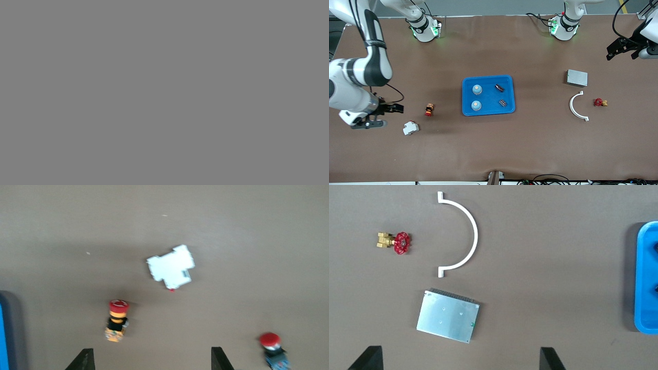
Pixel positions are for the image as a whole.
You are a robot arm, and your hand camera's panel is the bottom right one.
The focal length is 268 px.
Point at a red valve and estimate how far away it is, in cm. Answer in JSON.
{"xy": [396, 242], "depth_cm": 60.0}
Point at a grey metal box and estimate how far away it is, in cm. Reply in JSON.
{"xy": [448, 315], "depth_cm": 62.3}
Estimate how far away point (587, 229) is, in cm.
62.4
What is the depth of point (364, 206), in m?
0.633
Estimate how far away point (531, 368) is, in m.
0.670
